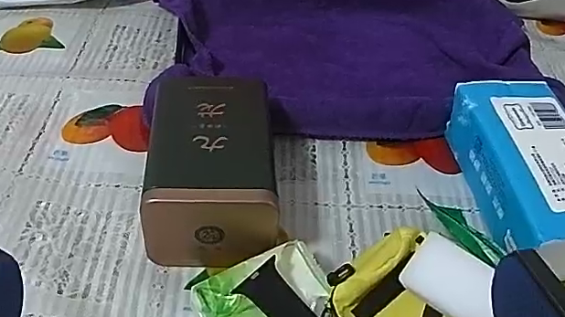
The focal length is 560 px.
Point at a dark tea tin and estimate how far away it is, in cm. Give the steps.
Location: (209, 167)
Edge pixels: (143, 174), (273, 159)
Span in pixels = √((273 − 143)² + (174 − 159)²) = 131 px
Physical span ≈ 7.8 cm
Depth = focal length × physical span / span in pixels = 560 × 7.8 / 131 = 33.3 cm
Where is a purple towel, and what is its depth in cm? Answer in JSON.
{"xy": [351, 53], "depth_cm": 54.2}
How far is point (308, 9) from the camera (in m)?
0.590
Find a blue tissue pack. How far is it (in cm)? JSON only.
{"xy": [538, 176], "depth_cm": 33.8}
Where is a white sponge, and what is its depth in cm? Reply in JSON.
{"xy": [438, 268], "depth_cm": 24.7}
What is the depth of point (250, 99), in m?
0.385
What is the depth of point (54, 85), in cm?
48.5
